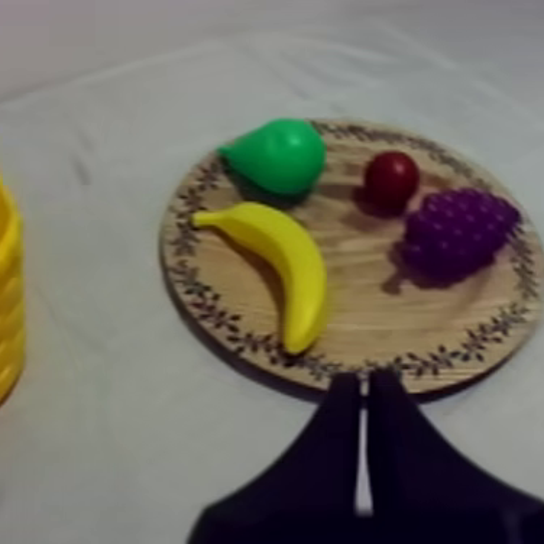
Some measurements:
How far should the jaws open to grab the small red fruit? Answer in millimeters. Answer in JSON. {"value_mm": 46}
